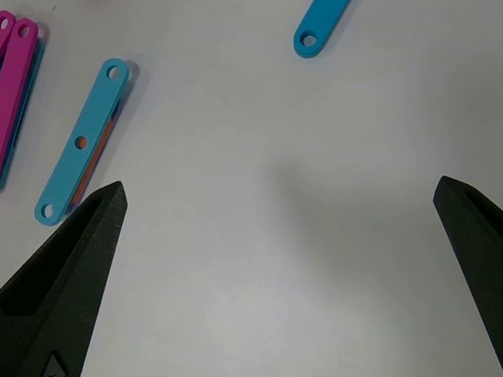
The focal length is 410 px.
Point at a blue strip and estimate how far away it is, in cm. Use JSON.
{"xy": [106, 88], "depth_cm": 26.0}
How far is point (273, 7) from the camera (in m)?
0.249
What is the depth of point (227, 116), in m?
0.251
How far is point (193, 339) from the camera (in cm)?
24.5
